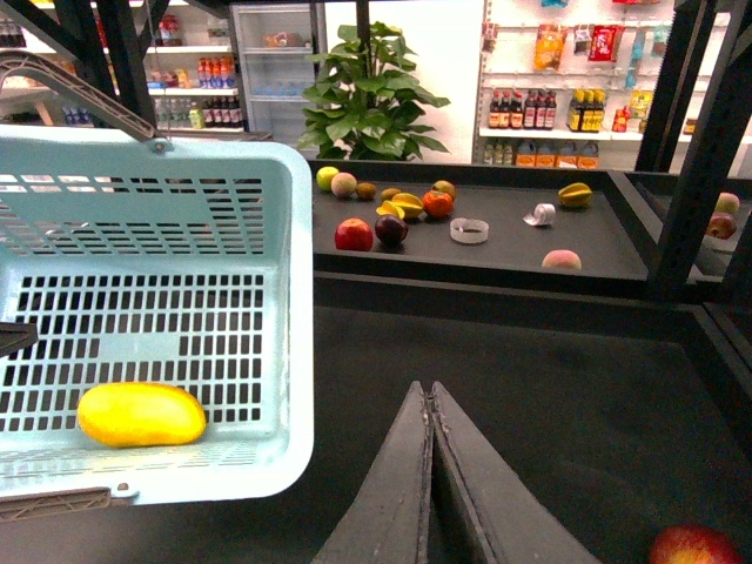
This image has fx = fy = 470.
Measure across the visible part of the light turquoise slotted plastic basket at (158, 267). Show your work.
True span: about 26.4 cm
Edge pixels: (156, 152), (156, 502)
Span in the image = 502 - 152 = 350 px
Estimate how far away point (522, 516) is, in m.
0.063
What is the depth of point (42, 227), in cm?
46.6
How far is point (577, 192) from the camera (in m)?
1.327
